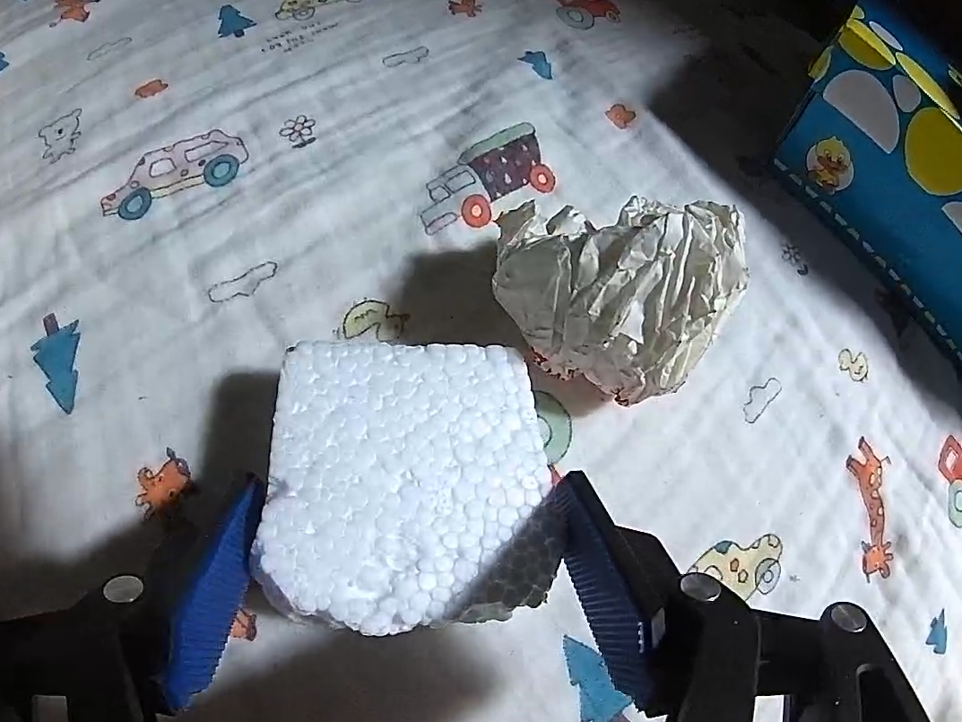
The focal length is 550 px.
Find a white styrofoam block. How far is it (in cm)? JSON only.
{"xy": [410, 477], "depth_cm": 11.0}
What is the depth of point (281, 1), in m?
0.222
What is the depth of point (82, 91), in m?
0.189
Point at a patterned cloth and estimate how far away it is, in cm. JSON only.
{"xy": [261, 92], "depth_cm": 19.1}
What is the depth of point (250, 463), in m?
0.133
